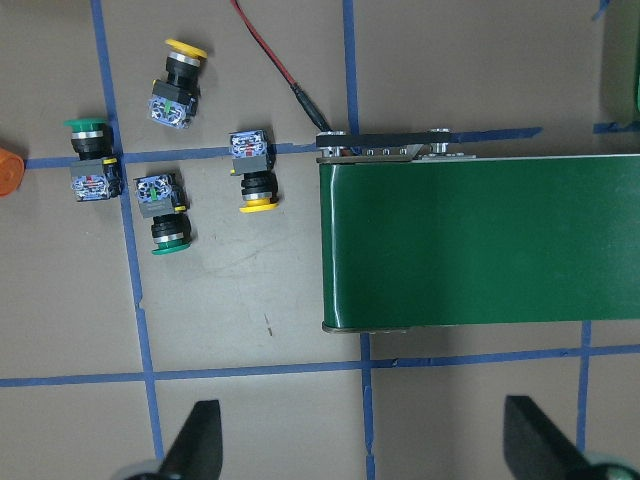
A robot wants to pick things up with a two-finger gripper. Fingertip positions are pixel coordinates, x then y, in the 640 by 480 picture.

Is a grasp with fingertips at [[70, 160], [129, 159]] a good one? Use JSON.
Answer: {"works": true}

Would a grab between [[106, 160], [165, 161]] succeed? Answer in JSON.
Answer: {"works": false, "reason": "finger_hits_object"}

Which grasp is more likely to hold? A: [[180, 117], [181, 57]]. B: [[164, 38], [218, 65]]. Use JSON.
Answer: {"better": "B", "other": "too_narrow"}

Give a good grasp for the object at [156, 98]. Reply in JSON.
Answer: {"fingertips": [[153, 77], [209, 97]]}

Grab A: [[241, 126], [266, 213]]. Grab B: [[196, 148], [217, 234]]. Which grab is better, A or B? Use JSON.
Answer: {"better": "A", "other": "misses"}

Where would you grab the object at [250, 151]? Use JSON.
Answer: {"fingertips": [[224, 174], [283, 166]]}

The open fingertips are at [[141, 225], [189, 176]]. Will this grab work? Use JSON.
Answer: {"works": true}

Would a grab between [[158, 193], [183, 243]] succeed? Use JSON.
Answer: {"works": false, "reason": "too_narrow"}

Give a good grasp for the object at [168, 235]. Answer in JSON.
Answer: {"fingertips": [[140, 218], [196, 205]]}

